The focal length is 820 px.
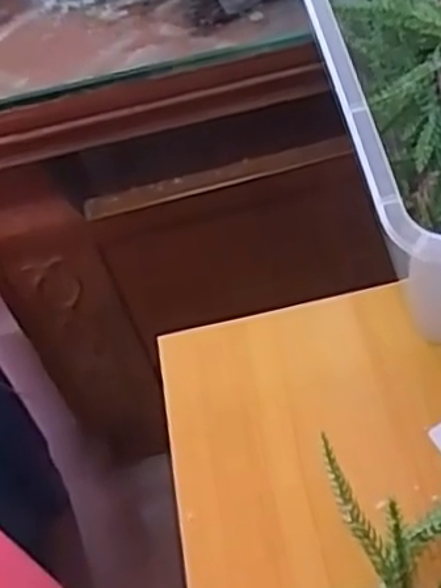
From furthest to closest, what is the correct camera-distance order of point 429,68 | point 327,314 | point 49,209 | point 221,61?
point 49,209 > point 221,61 > point 327,314 > point 429,68

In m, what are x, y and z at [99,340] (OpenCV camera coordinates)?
(-0.108, 0.041, 0.778)

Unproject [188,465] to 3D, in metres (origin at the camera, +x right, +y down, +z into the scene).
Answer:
(-0.013, 0.077, 0.387)

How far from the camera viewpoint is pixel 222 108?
0.58 meters

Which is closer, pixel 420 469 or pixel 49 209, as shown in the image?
pixel 420 469

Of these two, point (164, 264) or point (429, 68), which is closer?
point (429, 68)

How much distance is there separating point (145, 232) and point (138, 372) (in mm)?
184

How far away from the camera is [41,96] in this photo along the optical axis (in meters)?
0.53

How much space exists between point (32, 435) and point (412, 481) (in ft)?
2.33

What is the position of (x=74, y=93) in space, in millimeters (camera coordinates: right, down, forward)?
(-92, -129, 536)

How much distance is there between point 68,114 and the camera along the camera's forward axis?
0.55 meters

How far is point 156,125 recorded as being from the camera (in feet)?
1.91

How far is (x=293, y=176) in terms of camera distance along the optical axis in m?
0.67

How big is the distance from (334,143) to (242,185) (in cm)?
8.4

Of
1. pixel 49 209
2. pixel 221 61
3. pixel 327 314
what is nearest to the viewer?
pixel 327 314

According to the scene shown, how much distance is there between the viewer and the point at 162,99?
0.56 m

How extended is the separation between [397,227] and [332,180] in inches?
15.65

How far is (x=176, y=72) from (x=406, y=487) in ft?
1.01

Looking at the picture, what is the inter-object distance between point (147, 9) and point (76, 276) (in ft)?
0.79

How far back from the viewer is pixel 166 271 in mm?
716

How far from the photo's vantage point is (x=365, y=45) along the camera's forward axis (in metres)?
0.45

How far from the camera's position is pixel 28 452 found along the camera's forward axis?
3.325 feet

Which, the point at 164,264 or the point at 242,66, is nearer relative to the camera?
the point at 242,66
